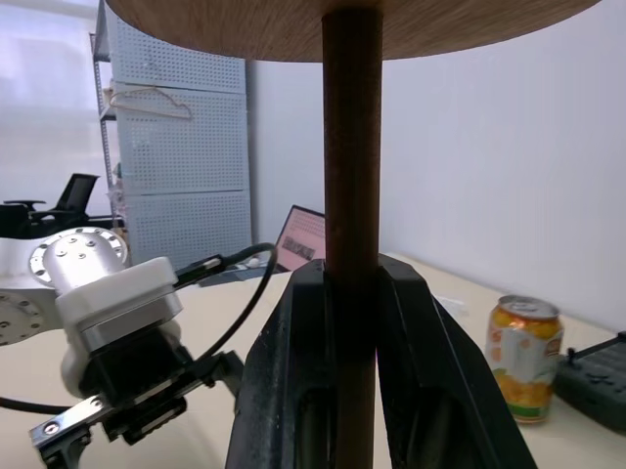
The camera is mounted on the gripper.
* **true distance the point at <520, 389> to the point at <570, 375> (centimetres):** 7.8
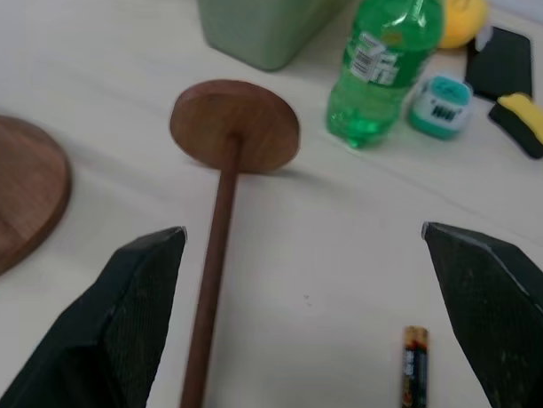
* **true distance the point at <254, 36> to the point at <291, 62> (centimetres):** 5.8
